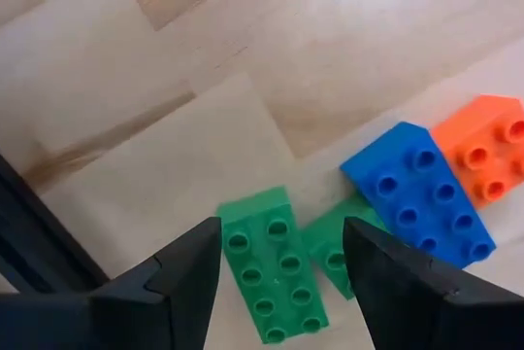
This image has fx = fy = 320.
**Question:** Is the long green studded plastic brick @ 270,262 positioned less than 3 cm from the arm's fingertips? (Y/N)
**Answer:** Y

